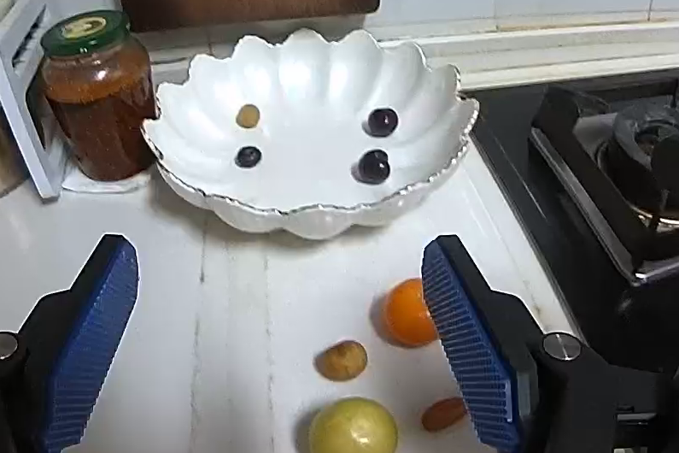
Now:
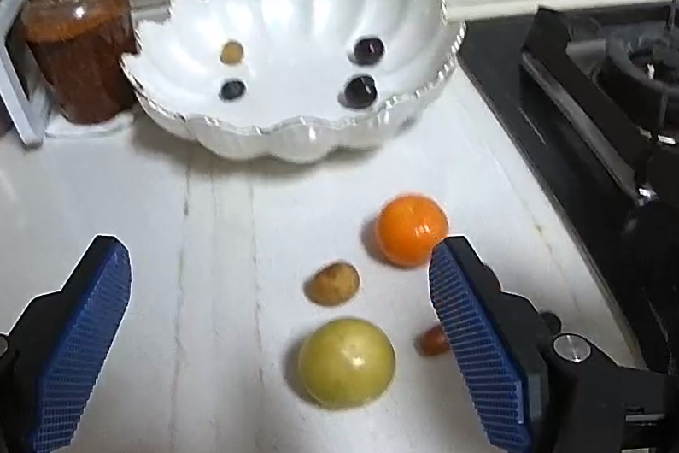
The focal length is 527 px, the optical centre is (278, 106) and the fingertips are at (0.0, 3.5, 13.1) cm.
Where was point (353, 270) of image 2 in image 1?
[361, 349]
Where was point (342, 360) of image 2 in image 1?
[349, 437]
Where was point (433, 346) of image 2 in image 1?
[433, 422]
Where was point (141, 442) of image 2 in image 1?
out of view
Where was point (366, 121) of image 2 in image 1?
[381, 205]
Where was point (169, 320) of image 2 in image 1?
[185, 387]
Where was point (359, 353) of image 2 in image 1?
[365, 432]
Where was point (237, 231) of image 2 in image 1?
[251, 303]
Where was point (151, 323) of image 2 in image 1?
[168, 388]
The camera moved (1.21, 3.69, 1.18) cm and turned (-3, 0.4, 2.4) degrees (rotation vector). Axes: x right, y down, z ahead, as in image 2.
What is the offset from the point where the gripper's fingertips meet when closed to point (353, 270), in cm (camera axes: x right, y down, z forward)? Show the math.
In image 1: (361, 349)
Lens distortion: too large to triangulate
Estimated depth ~ 29.1 cm
Right of the camera ~ 4.3 cm
Down from the camera ~ 9.4 cm
From the fingertips = (right, down, depth) - fingertips = (4.3, 9.4, 29.1) - (0.0, 3.5, 13.1) = (4.3, 5.9, 16.0) cm
Is that point where the fingertips would close? no
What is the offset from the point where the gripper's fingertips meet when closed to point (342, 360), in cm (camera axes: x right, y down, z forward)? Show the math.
In image 1: (349, 437)
Lens distortion: too large to triangulate
Estimated depth ~ 22.3 cm
Right of the camera ~ 3.0 cm
Down from the camera ~ 11.8 cm
From the fingertips = (right, down, depth) - fingertips = (3.0, 11.8, 22.3) - (0.0, 3.5, 13.1) = (3.0, 8.3, 9.2) cm
Is that point where the fingertips would close? no
